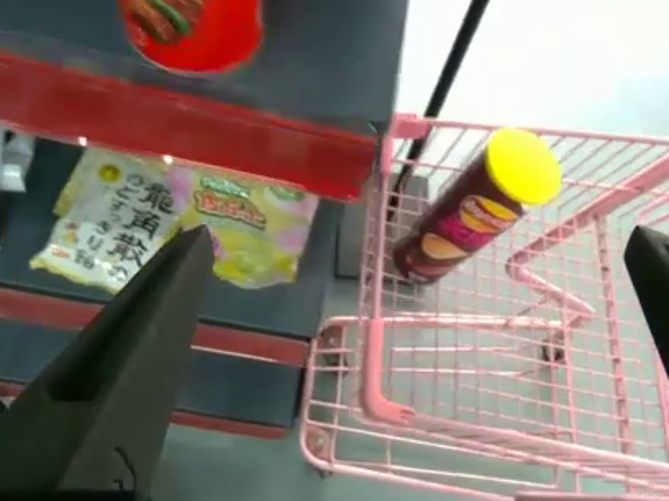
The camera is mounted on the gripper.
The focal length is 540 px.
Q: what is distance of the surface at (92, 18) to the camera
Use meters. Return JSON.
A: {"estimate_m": 0.281}
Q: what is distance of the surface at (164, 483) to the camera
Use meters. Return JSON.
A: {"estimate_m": 1.028}
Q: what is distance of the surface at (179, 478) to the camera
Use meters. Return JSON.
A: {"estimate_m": 1.036}
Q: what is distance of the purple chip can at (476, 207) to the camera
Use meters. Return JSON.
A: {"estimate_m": 0.462}
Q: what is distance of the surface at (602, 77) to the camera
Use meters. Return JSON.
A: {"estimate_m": 1.774}
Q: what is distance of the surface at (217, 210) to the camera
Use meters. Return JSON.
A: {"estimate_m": 0.580}
